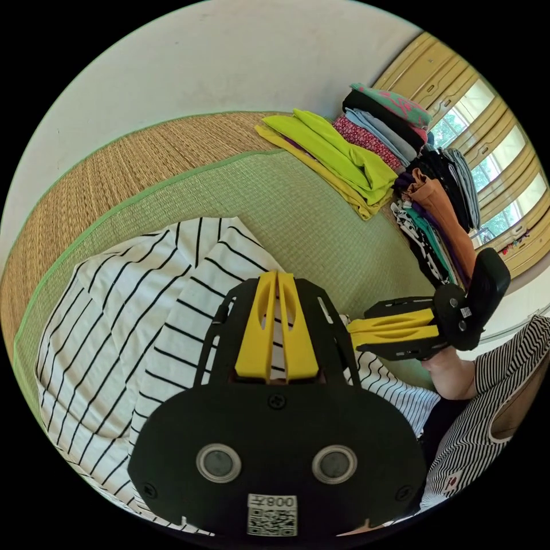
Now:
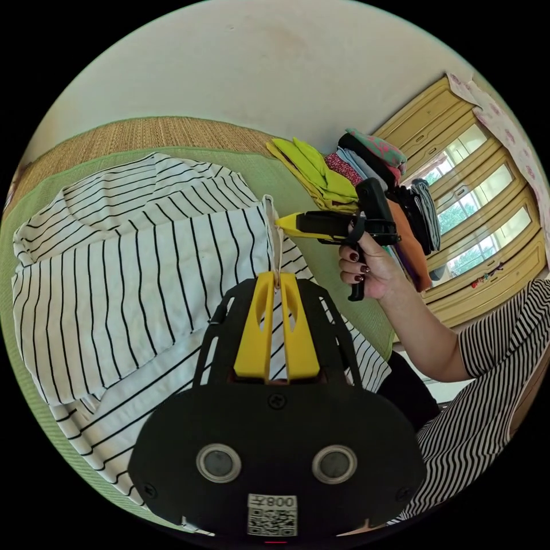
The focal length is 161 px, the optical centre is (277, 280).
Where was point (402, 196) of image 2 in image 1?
[435, 164]
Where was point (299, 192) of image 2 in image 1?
[332, 203]
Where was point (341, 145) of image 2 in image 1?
[349, 105]
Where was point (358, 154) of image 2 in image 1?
[375, 116]
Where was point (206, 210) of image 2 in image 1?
hidden
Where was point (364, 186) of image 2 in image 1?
moved
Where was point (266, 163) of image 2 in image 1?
[269, 166]
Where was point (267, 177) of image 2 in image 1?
[283, 197]
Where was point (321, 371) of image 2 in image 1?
on the gripper
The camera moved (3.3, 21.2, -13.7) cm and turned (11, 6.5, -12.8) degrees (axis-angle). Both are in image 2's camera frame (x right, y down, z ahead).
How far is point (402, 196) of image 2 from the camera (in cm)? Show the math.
Match in image 1: (435, 164)
Lens distortion: too large to triangulate
Depth by eye: about 68.1 cm
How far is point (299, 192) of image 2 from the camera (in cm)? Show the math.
Match in image 1: (332, 203)
Lens distortion: too large to triangulate
Depth by eye: about 47.2 cm
